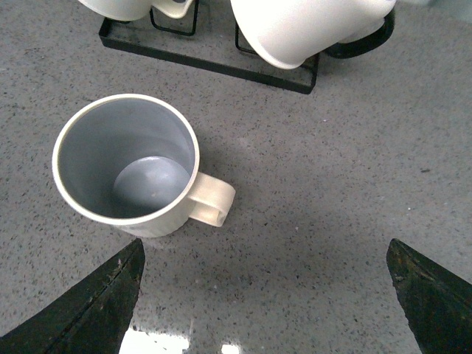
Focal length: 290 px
### teleop check: sideways distance from claw to the cup at (129,164) in centimetres?
Left: 10.6 centimetres

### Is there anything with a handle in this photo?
Yes, there is.

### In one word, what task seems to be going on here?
Racking

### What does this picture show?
A light-coloured mug with a white handle stands on a grey speckled surface near a black rack holding other white mugs, with two dark gripper fingers at the bottom.

